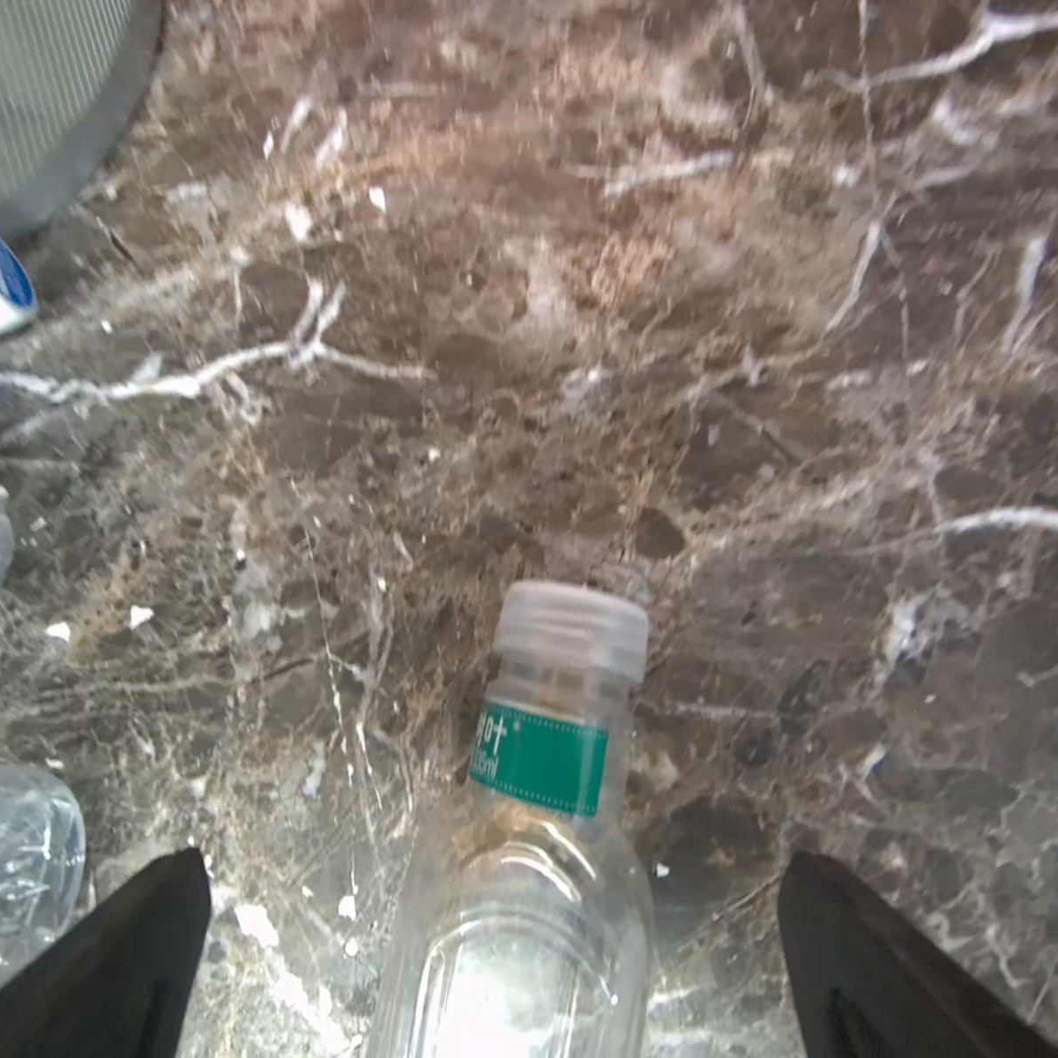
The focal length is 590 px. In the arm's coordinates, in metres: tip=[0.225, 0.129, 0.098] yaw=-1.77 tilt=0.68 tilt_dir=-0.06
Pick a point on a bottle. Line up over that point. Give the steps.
Bottle: pixel (517, 964)
Where the gripper would land: (503, 821)
Gap right in the image: about 0.003 m
Gap up in the image: about -0.025 m
Image right, in the arm's axes = (cos(yaw), sin(yaw)) = (cos(-1.77), sin(-1.77)) = (-0.198, -0.980)
Image up, in the arm's axes = (-sin(yaw), cos(yaw)) = (0.980, -0.198)
Move = gap right * image right + gap up * image up = 0.003 * (-0.198, -0.980) + (-0.025) * (0.980, -0.198) = (-0.025, 0.002) m
Goal = tip + move = (0.225, 0.129) + (-0.025, 0.002) = (0.200, 0.131) m
Length of the move = sqrt((-0.025)^2 + 0.002^2) = 0.025 m
Lined up before moving (within 0.02 m)? 0.025 >= 0.02, so no
